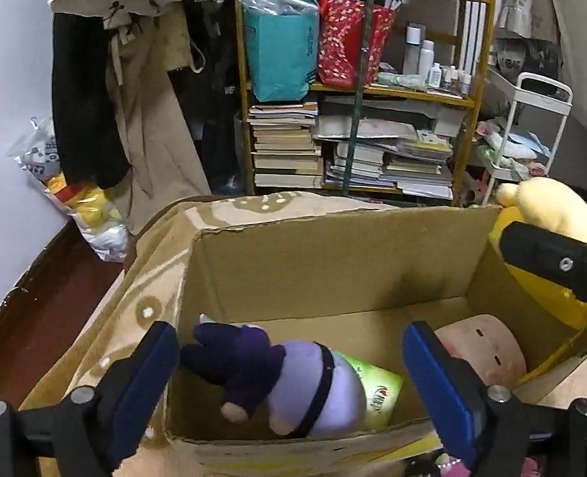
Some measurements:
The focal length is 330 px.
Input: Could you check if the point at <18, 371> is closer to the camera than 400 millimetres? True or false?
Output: false
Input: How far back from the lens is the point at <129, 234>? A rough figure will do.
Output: 939 millimetres
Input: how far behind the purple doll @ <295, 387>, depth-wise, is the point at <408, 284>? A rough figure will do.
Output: 120 millimetres
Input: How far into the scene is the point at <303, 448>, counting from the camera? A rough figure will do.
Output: 118 millimetres
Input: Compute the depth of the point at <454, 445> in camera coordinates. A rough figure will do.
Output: 61 millimetres
